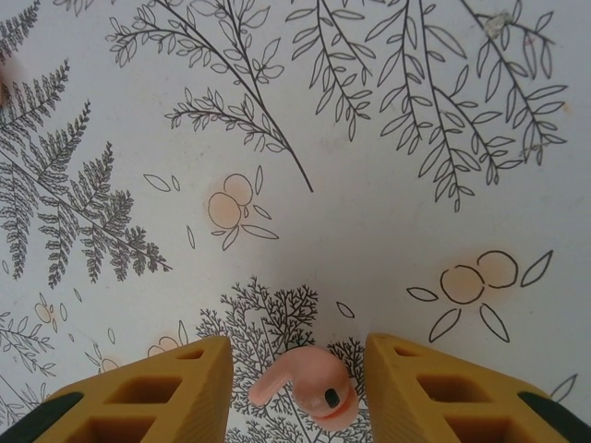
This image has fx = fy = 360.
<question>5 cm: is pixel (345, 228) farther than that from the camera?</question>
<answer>Yes.</answer>
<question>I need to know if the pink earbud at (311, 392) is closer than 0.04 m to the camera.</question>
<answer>No.</answer>
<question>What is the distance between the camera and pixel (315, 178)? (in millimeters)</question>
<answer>Approx. 87 mm.</answer>
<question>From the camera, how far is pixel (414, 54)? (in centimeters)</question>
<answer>Approx. 7.4 cm.</answer>
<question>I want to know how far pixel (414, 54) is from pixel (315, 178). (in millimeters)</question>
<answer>Approx. 34 mm.</answer>
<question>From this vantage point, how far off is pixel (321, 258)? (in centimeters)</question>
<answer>Approx. 9.2 cm.</answer>
